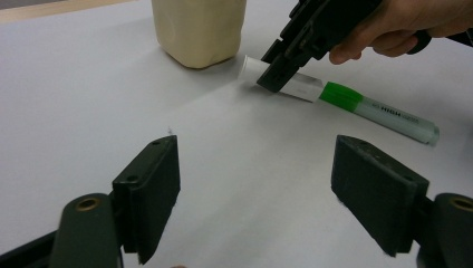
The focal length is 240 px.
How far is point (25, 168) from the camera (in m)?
0.179
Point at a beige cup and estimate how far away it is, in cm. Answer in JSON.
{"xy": [198, 25], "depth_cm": 23.7}
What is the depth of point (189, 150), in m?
0.208
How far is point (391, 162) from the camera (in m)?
0.077
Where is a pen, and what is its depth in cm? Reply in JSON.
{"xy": [305, 86], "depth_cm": 25.6}
